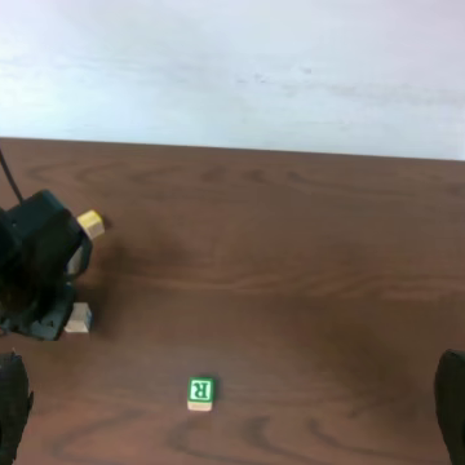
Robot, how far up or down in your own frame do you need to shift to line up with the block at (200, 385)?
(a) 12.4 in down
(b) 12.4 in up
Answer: a
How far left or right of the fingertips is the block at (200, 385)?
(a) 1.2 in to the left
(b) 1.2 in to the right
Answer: a
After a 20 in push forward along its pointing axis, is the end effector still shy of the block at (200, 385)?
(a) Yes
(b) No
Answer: b
